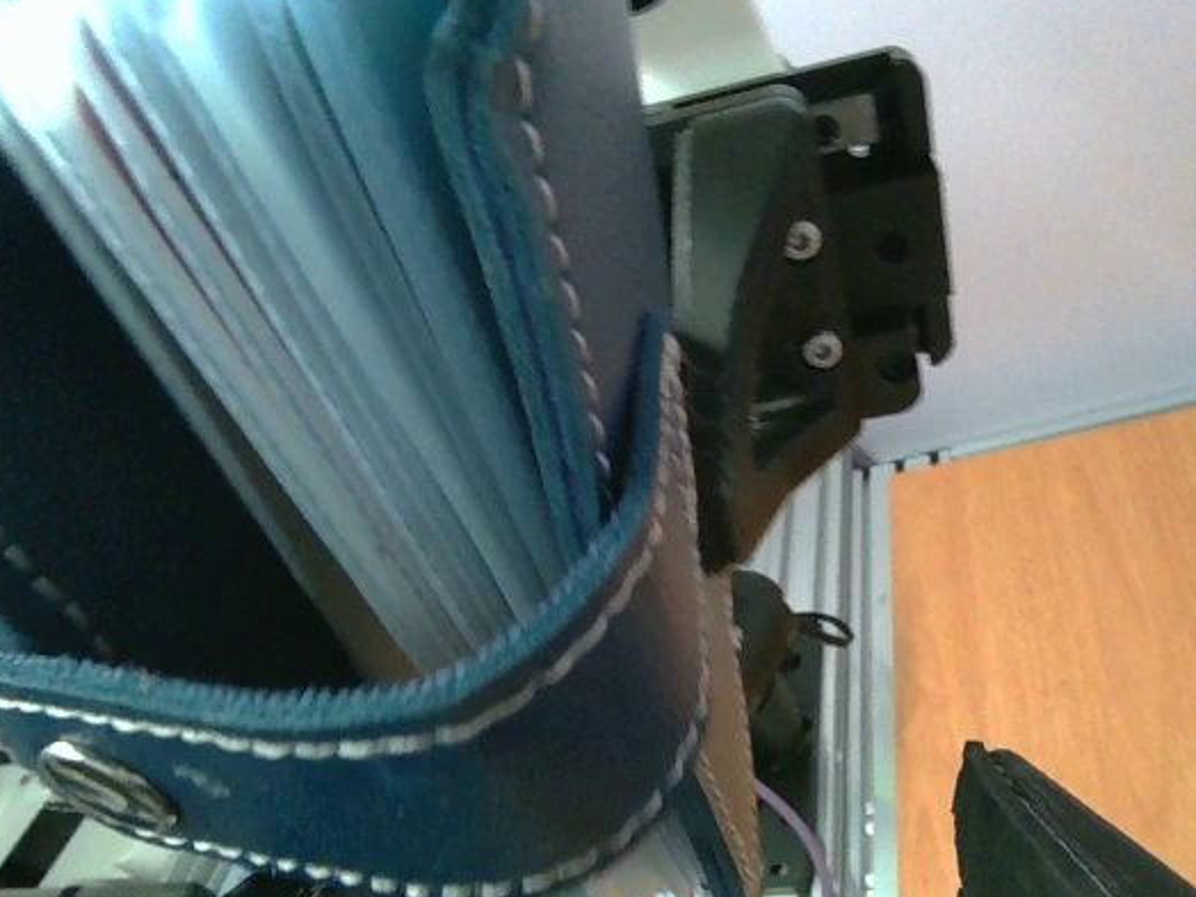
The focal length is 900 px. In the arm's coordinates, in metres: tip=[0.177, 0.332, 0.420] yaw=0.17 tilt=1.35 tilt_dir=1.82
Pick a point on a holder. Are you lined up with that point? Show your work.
Holder: at (327, 715)
Where the gripper would land if lowered vertically: below the image
Gap right in the image: about -0.007 m
Gap up in the image: about -0.020 m (measured in the arm's xy plane; from this camera angle, the point appears above the landing spot)
Image right, in the arm's axes = (cos(yaw), sin(yaw)) = (cos(0.17), sin(0.17)) = (0.986, 0.169)
Image up, in the arm's axes = (-sin(yaw), cos(yaw)) = (-0.169, 0.986)
Move = gap right * image right + gap up * image up = -0.007 * (0.986, 0.169) + (-0.020) * (-0.169, 0.986) = (-0.004, -0.021) m
Goal = tip + move = (0.177, 0.332) + (-0.004, -0.021) = (0.173, 0.311) m
Length of the move = sqrt((-0.004)^2 + (-0.021)^2) = 0.021 m
Lined up (within 0.02 m)? 0.021 >= 0.02, so no
